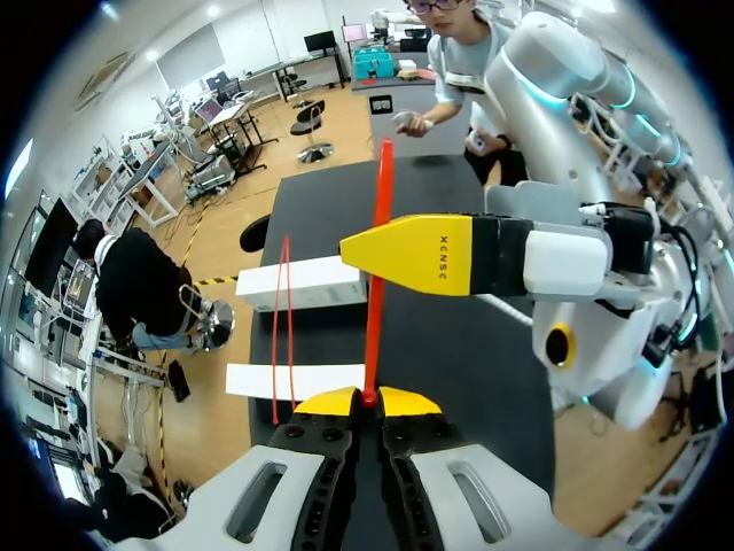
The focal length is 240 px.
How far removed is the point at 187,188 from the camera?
7.003ft

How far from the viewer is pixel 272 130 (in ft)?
8.811

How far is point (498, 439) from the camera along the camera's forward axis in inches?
14.76

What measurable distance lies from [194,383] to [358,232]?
1614 mm

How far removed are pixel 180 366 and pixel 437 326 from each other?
6.080 ft

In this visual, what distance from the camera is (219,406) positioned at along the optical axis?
119.7 cm

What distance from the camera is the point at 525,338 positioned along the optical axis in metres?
0.464

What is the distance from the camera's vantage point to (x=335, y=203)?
709mm

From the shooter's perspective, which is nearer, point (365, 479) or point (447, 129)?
point (365, 479)

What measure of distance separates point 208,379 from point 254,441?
4.070 feet

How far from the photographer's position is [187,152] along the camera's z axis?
1.787m

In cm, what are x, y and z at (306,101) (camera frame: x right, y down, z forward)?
(-106.0, -295.3, 301.0)

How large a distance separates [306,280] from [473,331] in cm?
36.6

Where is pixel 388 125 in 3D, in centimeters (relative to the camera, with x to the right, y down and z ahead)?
(11.6, -116.2, 150.8)

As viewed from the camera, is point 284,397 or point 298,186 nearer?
point 284,397

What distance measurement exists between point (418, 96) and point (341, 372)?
68.37 inches

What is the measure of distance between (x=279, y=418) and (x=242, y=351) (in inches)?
44.69

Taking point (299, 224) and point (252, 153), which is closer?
point (299, 224)

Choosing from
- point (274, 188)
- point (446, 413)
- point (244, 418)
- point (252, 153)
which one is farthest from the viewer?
point (252, 153)

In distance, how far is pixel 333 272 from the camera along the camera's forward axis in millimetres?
468

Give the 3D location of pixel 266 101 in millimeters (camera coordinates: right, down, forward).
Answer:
(-2101, -3633, 3476)

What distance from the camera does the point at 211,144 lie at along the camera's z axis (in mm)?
2902

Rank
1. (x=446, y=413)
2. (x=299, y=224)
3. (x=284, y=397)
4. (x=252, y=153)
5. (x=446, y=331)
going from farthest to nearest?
(x=252, y=153), (x=299, y=224), (x=446, y=331), (x=446, y=413), (x=284, y=397)
